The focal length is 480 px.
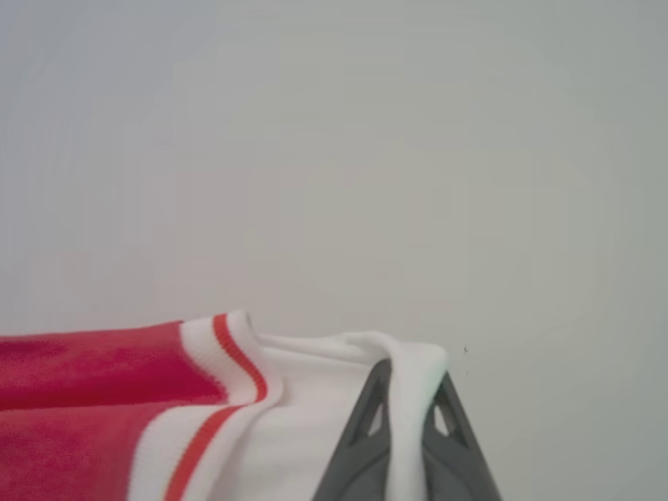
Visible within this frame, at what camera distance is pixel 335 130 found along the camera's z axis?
0.795ft

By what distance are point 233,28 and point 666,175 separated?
221mm

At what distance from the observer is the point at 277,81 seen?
251 millimetres

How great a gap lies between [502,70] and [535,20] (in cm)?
2.9

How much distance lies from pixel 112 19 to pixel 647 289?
29.9cm

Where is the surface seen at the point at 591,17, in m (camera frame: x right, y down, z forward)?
(0.122, -0.111, 0.221)

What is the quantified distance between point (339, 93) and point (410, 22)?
49mm

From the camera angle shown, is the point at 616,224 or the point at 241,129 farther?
the point at 241,129

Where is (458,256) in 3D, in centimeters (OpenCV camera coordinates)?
(5.8, 0.3, 22.1)

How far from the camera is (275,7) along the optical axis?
258mm

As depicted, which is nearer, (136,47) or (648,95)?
(648,95)

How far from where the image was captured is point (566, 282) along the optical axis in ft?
0.680

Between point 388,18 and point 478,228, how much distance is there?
113 millimetres

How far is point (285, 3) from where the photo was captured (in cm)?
25.7

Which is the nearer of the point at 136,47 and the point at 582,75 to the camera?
the point at 582,75

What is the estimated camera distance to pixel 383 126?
0.238 meters

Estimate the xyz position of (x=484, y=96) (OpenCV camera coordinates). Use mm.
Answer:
(71, -73, 228)

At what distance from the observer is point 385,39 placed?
0.243m

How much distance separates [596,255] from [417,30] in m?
0.138

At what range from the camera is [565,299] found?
0.207 metres

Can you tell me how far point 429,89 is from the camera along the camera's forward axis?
23.5 centimetres
